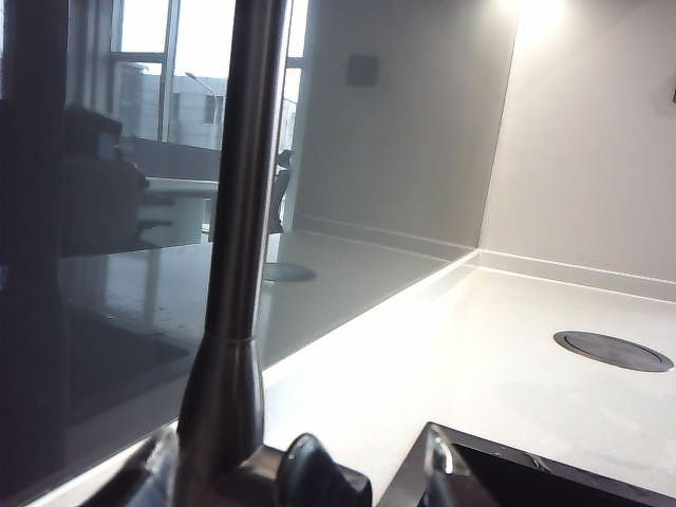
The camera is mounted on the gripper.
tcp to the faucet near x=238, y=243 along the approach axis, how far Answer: Around 109 mm.
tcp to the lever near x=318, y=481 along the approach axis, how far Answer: Around 31 mm.
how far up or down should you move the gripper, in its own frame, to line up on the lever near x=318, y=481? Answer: Down by 53 mm.
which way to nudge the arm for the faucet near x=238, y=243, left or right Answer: Left.
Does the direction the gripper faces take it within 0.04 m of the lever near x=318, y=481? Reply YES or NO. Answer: NO.
